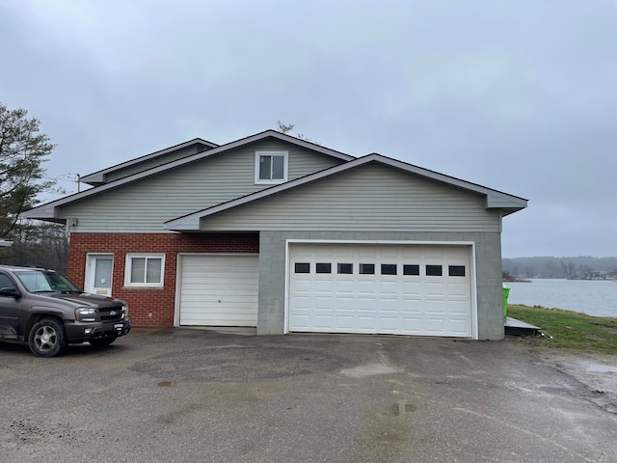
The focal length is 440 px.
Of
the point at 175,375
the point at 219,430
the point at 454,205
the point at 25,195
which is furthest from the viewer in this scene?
the point at 25,195

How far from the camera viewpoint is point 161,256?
1369cm

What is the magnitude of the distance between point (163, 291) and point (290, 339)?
4.60 metres

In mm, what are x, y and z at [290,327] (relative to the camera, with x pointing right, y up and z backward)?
(-489, -2629, -12133)

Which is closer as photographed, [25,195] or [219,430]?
[219,430]

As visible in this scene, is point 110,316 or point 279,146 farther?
point 279,146

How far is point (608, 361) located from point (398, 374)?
5.31 meters

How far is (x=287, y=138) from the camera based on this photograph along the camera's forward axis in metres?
14.3

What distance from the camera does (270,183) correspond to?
14320 millimetres

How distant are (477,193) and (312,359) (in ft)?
20.8

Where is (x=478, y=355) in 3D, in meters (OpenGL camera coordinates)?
(3.67, -2.67, -9.55)

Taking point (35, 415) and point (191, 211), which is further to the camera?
point (191, 211)

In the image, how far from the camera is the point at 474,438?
482cm

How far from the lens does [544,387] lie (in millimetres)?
7172

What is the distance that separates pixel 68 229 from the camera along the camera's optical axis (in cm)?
1377

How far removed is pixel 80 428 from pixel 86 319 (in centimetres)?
413

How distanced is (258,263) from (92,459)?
28.8ft

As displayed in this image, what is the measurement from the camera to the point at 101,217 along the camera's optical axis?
545 inches

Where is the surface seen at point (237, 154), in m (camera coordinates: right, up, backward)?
(-2.31, 2.50, -14.41)

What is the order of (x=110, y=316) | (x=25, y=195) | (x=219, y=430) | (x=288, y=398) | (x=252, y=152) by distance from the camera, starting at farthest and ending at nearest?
(x=25, y=195) > (x=252, y=152) > (x=110, y=316) > (x=288, y=398) > (x=219, y=430)

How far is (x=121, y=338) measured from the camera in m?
11.3

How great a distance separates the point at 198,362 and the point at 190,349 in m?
1.39

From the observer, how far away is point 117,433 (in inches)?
189
